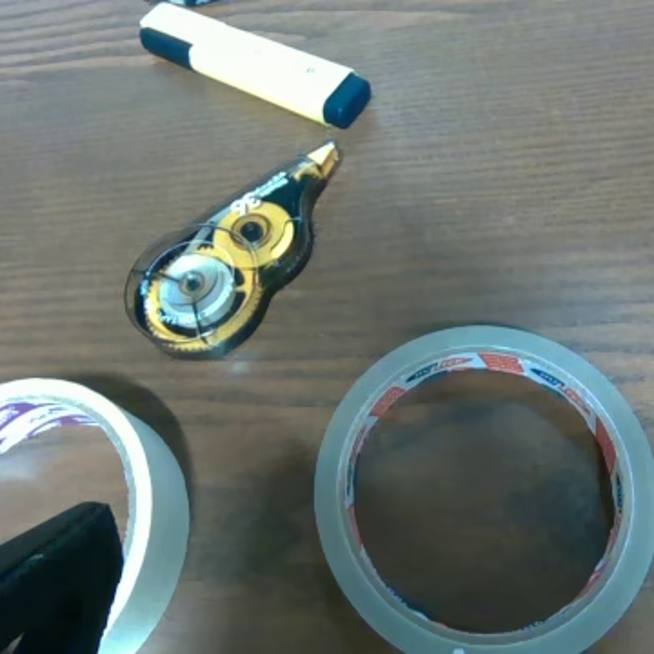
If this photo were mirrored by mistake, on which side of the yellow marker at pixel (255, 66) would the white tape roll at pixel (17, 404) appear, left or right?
right
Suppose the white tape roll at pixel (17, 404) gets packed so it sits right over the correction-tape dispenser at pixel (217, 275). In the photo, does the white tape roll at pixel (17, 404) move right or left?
right
